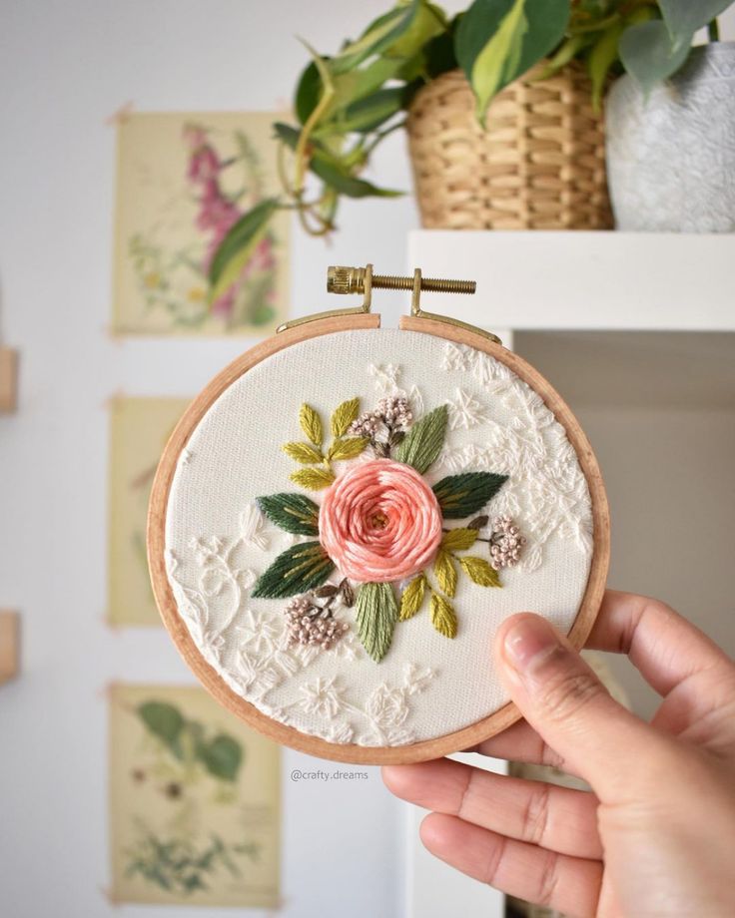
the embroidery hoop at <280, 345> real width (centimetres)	10.8
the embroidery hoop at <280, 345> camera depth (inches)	11.0
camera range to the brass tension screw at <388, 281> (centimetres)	27.9
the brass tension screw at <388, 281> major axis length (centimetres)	3.6
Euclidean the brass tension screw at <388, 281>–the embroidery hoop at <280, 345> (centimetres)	3.0
